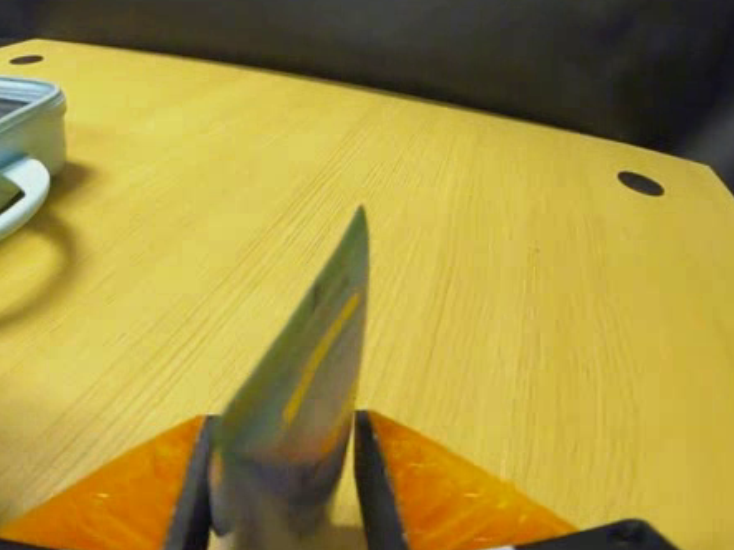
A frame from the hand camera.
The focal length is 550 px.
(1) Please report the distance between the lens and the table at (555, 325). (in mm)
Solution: Approximately 333 mm.
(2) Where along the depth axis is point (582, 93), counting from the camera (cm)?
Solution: Somewhere near 64.1 cm.
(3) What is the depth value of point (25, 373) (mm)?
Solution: Estimated at 229 mm.
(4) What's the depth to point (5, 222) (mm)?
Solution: Approximately 250 mm.
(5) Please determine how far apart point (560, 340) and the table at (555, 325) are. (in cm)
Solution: ~1.5 cm
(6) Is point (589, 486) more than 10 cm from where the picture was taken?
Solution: Yep
